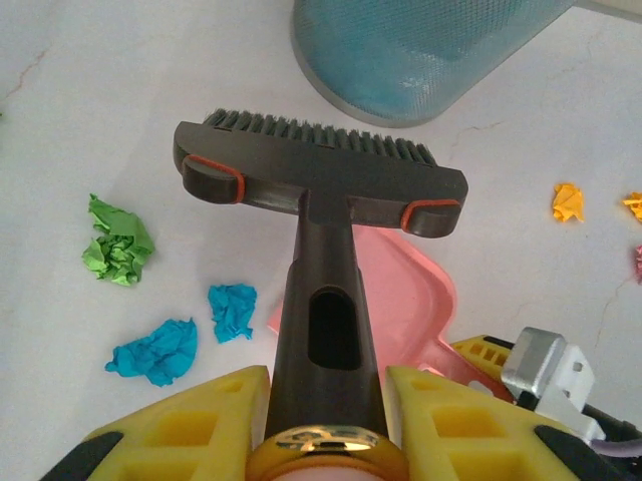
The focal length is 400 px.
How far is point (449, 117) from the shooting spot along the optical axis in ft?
1.503

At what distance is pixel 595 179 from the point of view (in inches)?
19.56

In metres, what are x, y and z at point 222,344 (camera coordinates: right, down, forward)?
(-0.084, 0.088, 0.333)

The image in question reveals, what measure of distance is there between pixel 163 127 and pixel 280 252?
15.9cm

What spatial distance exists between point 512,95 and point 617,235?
21.8 cm

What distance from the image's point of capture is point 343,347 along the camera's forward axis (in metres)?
0.091

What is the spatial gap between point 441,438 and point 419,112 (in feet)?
1.279

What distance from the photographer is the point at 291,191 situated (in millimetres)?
160

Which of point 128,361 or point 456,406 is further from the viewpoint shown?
point 128,361

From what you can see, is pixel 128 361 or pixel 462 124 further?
pixel 462 124

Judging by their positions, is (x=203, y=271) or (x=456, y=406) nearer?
(x=456, y=406)

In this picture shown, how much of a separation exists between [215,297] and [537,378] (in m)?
0.240

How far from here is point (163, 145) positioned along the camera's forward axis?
36.0 cm

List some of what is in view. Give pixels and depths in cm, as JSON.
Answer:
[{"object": "green ball", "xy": [120, 241], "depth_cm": 30.9}, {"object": "dark brush", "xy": [319, 175], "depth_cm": 16.9}]

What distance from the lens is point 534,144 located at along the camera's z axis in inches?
19.01

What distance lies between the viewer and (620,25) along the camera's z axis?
58.7 cm

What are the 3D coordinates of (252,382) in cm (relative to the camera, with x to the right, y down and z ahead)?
(-1.4, 3.0, 8.2)

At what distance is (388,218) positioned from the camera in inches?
6.59
